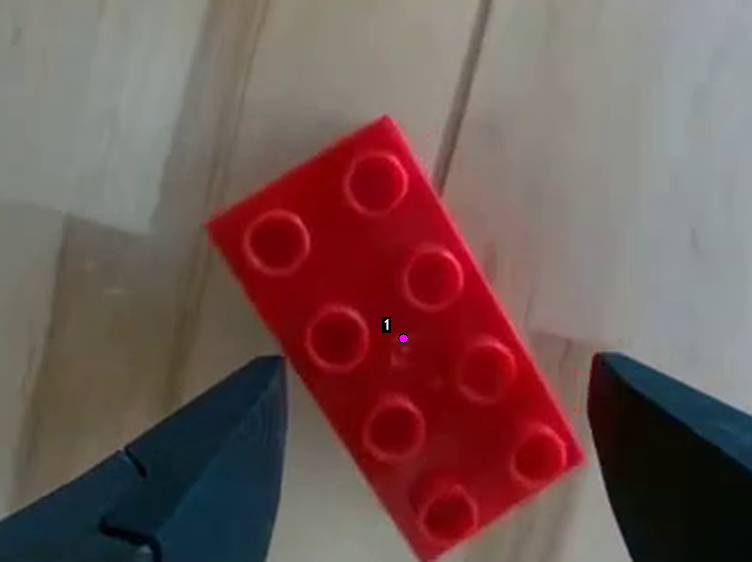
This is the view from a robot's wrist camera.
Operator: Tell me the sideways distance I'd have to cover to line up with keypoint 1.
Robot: 0.3 inches to the left
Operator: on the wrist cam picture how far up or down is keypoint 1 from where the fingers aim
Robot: 0.3 inches up
